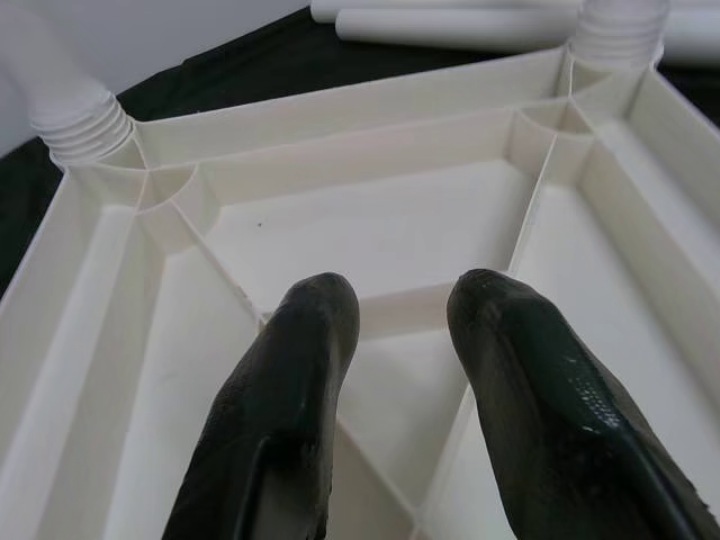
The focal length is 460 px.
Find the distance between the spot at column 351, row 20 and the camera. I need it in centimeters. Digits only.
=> 37.9
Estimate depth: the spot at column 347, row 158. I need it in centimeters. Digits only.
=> 22.1
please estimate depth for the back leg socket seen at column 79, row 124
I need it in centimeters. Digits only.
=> 21.5
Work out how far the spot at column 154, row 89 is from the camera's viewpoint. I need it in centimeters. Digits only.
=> 36.6
